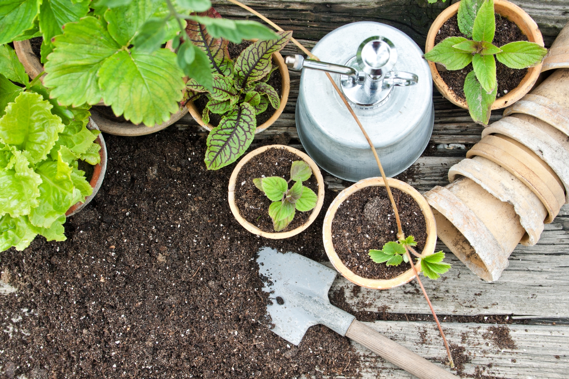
| range to the small pot with seedling seen at (x=276, y=191) (inches) | 23.5 |
| the galvanized metal watering can depth (inches) | 23.1 |
| the potted plant with soil seen at (x=237, y=91) camera range (inches) | 23.8 |
| viewer distance to the terracotta pot seen at (x=95, y=116) (inches) | 26.6 |
| camera range to the garden trowel (inches) | 26.1 |
